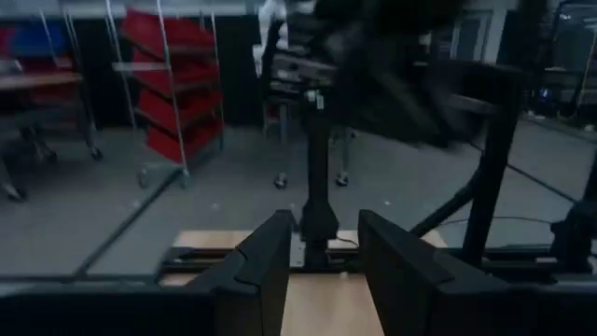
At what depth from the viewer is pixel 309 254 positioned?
2.335ft

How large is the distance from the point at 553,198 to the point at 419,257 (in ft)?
10.92

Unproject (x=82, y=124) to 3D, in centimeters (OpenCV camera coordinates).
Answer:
(-252.2, -53.7, 345.1)

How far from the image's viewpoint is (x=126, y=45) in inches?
110.61

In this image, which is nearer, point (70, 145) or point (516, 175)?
point (516, 175)

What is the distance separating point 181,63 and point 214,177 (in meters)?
1.14

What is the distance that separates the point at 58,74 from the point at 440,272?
4407mm

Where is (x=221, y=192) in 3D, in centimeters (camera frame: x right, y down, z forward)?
(-73.1, 19.8, 278.1)

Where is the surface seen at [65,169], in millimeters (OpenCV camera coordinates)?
(-2600, -19, 3302)

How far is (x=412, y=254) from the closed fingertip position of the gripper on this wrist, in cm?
4.1

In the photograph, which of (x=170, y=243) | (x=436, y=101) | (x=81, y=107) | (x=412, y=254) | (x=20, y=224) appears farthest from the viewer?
(x=81, y=107)

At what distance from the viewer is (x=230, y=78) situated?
4.03 m

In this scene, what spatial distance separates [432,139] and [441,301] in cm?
12.9

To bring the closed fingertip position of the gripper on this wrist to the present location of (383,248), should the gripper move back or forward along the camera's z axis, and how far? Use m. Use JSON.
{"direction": "back", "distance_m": 0.025}

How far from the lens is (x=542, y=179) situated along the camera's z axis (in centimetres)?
291.7

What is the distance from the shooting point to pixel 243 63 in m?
3.99

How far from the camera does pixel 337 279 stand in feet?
2.27

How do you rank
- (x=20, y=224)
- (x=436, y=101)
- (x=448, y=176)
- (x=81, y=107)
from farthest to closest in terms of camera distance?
1. (x=81, y=107)
2. (x=448, y=176)
3. (x=20, y=224)
4. (x=436, y=101)

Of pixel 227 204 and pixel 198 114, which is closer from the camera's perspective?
pixel 227 204

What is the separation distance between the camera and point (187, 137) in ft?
9.83

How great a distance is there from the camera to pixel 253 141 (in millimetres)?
4259

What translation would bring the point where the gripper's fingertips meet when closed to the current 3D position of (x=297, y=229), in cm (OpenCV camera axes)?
(-2.1, 14.0, 72.3)

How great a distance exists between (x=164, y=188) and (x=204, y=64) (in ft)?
4.68

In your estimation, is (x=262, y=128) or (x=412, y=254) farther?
(x=262, y=128)

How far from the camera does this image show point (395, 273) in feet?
0.26

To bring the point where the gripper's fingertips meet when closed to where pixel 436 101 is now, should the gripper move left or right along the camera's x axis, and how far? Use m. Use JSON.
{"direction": "right", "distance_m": 0.068}

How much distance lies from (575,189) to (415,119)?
11.517ft
